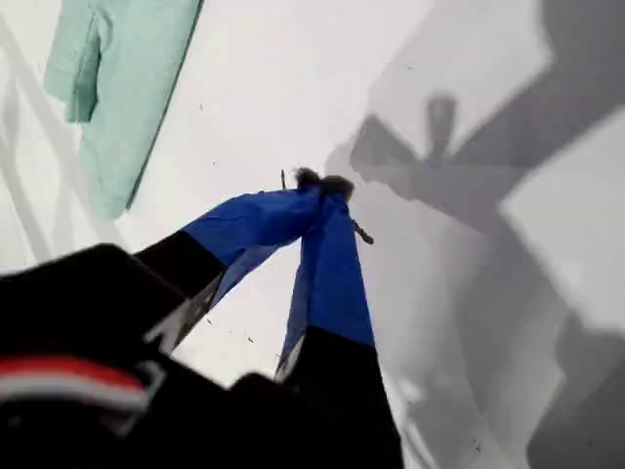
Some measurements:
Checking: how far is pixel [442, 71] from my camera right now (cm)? ~13.7 cm
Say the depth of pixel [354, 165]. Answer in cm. ~16.8 cm
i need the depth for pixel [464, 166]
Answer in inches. ~5.6 in
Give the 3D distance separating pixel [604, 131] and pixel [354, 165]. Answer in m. ~0.076 m
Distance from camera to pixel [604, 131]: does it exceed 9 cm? yes
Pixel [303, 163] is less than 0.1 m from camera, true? no
